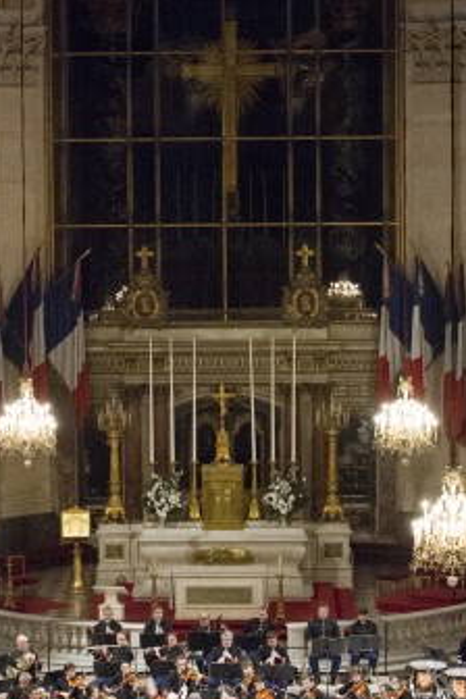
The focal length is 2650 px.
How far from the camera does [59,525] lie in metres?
42.9

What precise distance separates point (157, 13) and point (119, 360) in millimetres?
5721

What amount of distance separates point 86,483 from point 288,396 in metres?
3.83

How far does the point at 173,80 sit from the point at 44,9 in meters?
2.47

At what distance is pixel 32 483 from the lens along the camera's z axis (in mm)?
42905

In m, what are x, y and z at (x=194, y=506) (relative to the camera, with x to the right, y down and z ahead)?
(-0.57, 2.32, 39.10)

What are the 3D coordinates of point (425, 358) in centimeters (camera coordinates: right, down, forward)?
(297, 14, 4090)

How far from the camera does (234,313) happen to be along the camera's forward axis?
43.0 m

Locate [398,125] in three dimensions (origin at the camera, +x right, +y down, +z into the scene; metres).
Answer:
(2.67, -3.61, 42.83)

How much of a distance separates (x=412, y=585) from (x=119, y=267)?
25.3ft

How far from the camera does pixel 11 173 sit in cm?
4247

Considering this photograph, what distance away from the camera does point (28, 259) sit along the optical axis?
42154mm

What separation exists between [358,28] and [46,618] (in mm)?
11990

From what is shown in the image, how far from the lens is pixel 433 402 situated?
138ft

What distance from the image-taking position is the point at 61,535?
4188 centimetres

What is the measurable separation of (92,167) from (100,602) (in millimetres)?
8250

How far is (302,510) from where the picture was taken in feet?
129

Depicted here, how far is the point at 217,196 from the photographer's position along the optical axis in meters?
43.5
